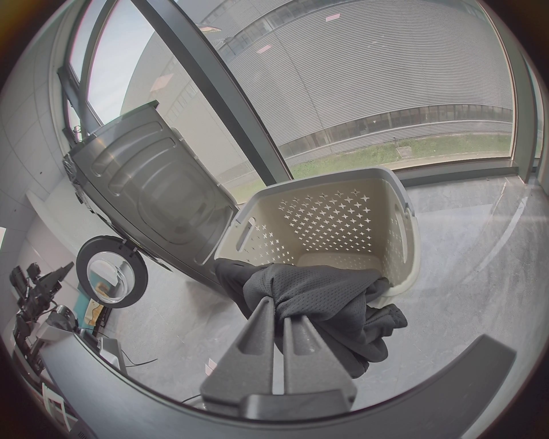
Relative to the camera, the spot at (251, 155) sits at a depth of 63 centimeters.
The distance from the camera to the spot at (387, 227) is 30 centimeters.
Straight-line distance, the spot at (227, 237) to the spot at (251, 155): 42 centimeters.
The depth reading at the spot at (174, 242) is 45 centimeters.
